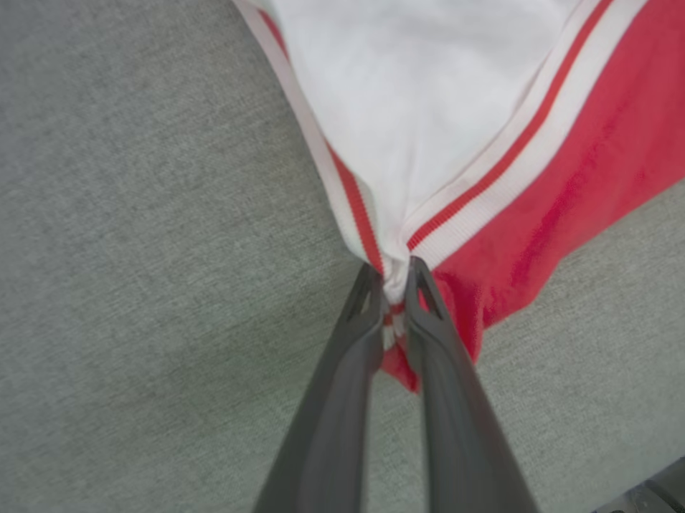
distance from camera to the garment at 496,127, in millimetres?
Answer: 101 millimetres
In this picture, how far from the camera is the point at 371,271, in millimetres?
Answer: 98 millimetres
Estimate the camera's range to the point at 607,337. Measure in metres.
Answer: 0.126 metres
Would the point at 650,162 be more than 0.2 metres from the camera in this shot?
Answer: no
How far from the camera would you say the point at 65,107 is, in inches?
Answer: 4.3 inches
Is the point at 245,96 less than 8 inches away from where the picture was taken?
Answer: yes
